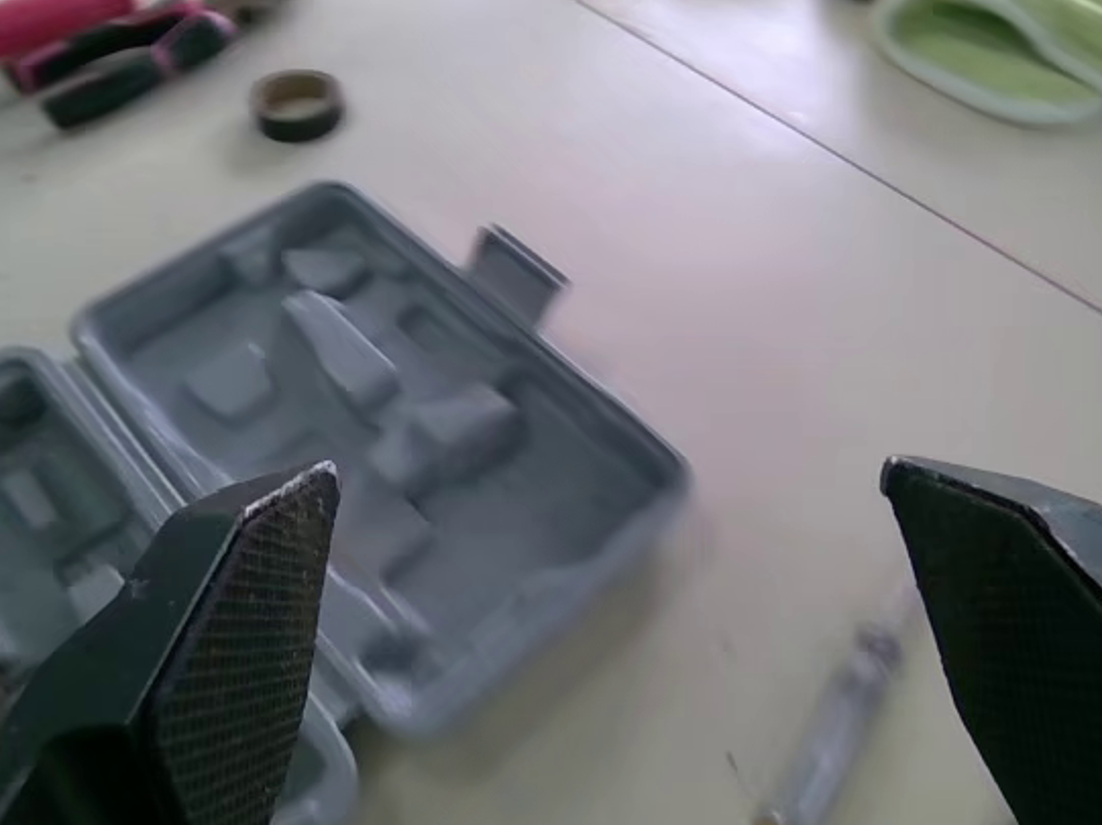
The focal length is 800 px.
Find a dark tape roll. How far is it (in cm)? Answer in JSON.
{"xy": [294, 102], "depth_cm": 38.0}
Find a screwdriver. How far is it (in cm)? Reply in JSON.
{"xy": [5, 27], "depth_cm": 38.8}
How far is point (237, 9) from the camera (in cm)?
40.3
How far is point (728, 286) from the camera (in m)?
0.314
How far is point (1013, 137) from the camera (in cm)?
36.7
